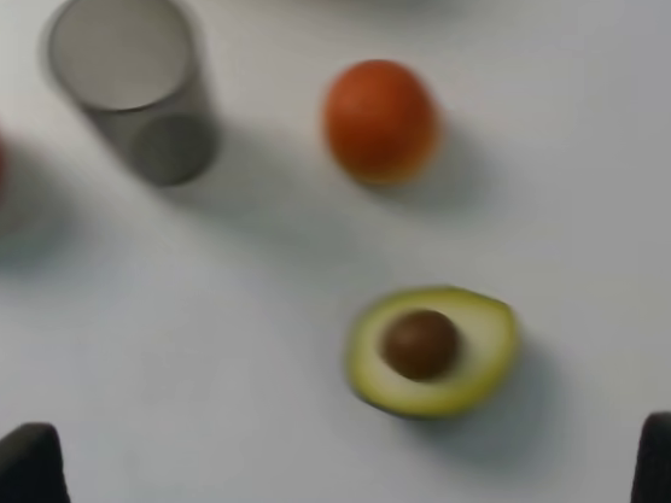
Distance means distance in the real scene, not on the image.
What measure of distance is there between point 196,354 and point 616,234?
239 mm

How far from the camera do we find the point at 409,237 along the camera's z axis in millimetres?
405

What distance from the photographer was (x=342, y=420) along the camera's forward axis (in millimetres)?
377

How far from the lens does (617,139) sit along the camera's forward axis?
43.1 centimetres

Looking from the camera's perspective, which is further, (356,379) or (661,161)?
(661,161)

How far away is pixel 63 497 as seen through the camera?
0.119m

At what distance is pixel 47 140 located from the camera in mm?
407

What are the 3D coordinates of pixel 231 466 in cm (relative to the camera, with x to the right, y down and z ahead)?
(-5.2, 10.7, 37.0)

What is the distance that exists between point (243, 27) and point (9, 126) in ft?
0.470

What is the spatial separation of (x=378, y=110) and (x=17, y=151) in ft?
0.655

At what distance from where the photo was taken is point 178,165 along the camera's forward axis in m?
0.381

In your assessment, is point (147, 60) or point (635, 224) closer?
point (147, 60)

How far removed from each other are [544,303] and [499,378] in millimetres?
69

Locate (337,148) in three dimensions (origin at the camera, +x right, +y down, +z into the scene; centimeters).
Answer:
(0.1, -5.4, 38.4)

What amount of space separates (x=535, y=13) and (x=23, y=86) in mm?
304

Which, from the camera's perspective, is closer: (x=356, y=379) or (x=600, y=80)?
(x=356, y=379)

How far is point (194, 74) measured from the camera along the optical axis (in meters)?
0.329

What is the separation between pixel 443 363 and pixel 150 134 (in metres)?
0.172

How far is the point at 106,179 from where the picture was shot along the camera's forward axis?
0.403m

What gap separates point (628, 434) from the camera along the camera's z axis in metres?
0.383

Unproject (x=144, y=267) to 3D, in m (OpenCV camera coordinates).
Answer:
(-0.102, 0.008, 0.392)
